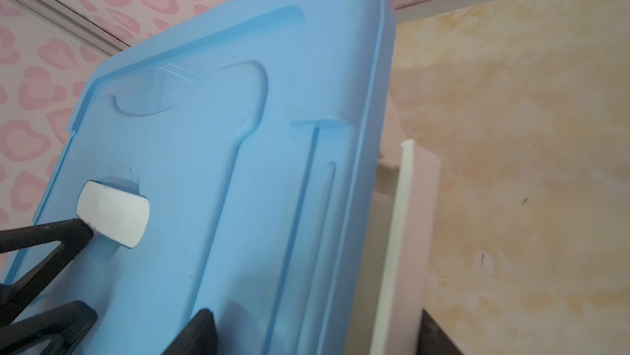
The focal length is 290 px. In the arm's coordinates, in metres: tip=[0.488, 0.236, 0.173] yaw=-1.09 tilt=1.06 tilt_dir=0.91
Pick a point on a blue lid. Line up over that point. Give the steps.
Blue lid: at (228, 120)
Going straight down, the gripper lands at: (305, 326)
Gap right in the picture ≈ -0.029 m
Gap up in the picture ≈ 0.075 m
Picture right, in the arm's axes = (cos(yaw), sin(yaw)) = (cos(-1.09), sin(-1.09)) = (0.462, -0.887)
Picture up, in the arm's axes = (-sin(yaw), cos(yaw)) = (0.887, 0.462)
Move = gap right × picture right + gap up × picture up = -0.029 × (0.462, -0.887) + 0.075 × (0.887, 0.462) = (0.053, 0.060) m
Target = tip + move = (0.488, 0.236) + (0.053, 0.060) = (0.541, 0.296) m
Distance to move = √(0.053² + 0.060²) = 0.080 m
Lined up to begin with (within 0.02 m)? 0.080 ≥ 0.02, so no
